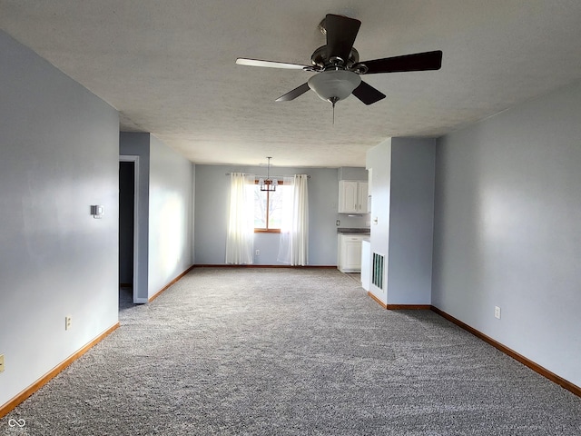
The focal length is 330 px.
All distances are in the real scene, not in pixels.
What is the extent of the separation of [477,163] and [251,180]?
4.75 m

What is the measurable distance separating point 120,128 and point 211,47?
274 cm

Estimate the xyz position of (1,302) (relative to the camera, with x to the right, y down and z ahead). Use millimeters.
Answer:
(-1732, 503, 1999)

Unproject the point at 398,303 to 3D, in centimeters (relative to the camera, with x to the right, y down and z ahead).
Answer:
(145, 115, 447)

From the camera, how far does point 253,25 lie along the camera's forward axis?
185cm

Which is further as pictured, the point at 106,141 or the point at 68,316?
the point at 106,141

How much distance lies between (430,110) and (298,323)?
8.71 feet

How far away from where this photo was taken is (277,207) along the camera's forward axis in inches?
299

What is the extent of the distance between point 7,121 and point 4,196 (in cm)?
46

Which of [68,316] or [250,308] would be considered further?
[250,308]

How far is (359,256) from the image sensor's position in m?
7.11

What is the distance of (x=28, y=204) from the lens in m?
2.22

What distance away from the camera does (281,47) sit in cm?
209

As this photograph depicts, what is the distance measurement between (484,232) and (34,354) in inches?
160

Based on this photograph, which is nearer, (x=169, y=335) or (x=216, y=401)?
(x=216, y=401)

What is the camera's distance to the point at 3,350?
2.02 metres

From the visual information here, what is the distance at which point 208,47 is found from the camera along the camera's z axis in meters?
2.10

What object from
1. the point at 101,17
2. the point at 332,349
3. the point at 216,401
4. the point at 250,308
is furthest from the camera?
the point at 250,308

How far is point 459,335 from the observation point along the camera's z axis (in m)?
3.54

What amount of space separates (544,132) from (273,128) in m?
2.65

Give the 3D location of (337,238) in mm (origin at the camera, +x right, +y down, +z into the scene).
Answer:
(1071, 468, 7641)

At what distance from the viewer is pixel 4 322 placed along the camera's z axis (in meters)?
2.02

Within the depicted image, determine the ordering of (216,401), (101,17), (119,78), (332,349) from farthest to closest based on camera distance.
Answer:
(332,349), (119,78), (216,401), (101,17)
